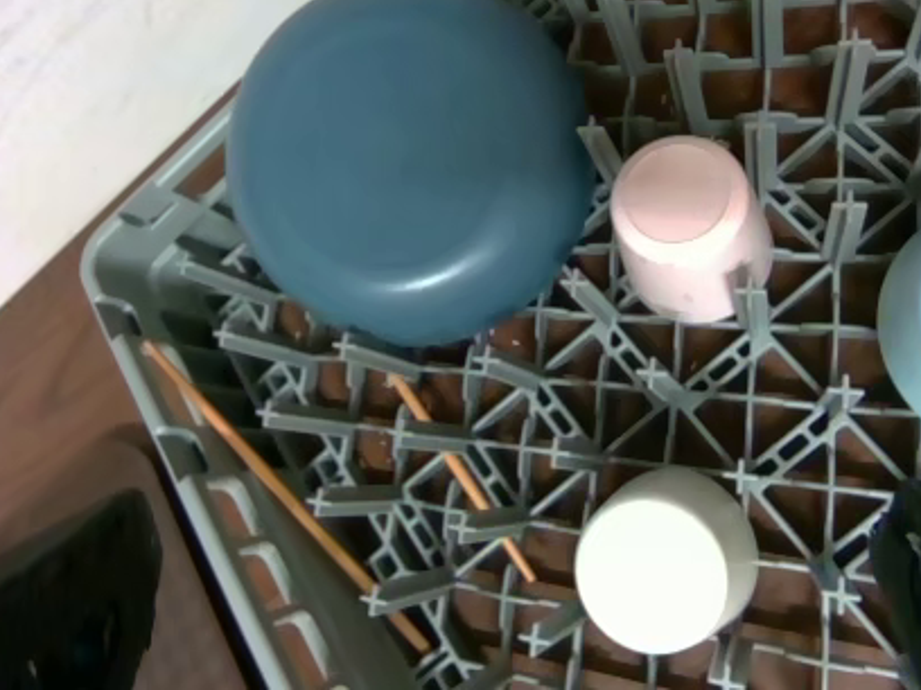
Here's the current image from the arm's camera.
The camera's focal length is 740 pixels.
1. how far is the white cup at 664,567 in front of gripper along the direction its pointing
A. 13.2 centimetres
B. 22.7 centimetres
A
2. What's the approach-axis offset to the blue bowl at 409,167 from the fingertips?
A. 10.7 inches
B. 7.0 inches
A
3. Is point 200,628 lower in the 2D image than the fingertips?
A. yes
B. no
A
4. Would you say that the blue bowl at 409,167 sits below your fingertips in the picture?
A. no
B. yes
A
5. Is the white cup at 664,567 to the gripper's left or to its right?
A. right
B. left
A
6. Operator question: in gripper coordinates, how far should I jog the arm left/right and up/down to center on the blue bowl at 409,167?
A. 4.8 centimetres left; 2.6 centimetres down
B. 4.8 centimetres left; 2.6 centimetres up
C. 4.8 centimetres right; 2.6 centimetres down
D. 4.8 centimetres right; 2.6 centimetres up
A
